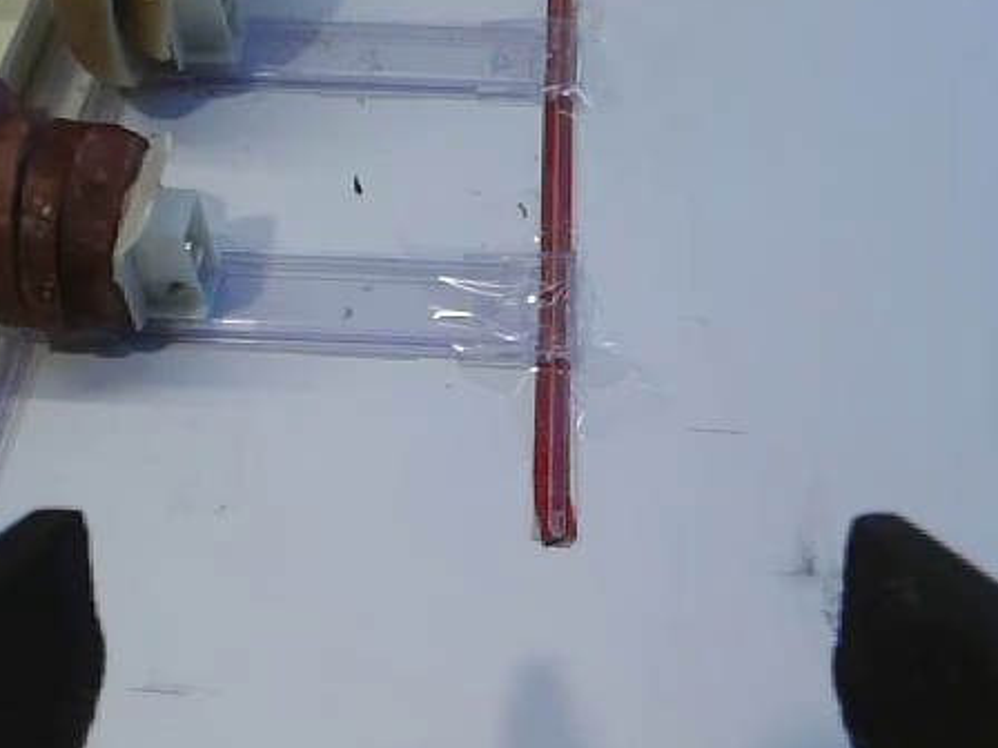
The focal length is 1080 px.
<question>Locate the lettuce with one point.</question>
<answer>Not in the image</answer>
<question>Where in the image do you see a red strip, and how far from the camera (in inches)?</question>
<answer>(560, 128), 14.7 inches</answer>
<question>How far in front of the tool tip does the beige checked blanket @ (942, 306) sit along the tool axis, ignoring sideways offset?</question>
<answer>Beige checked blanket not visible</answer>
